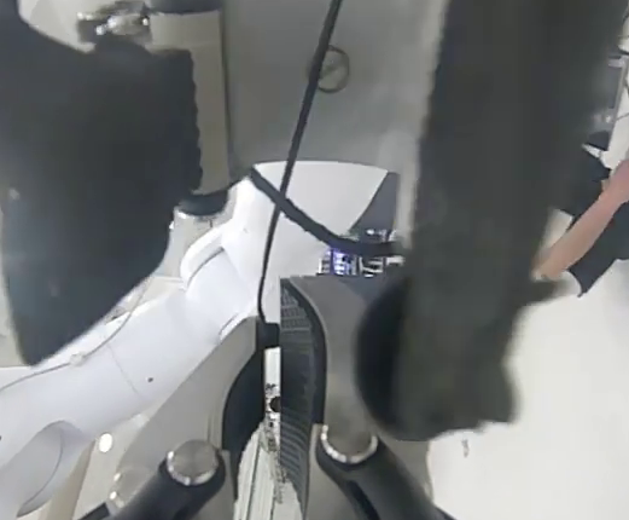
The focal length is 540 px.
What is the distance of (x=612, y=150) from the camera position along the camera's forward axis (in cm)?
206.6

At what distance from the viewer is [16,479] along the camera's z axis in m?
0.428

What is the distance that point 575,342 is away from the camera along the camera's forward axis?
2.145 metres

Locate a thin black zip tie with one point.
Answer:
[312,64]

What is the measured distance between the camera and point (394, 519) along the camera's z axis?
0.071 m

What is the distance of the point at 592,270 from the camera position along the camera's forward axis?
1705 mm
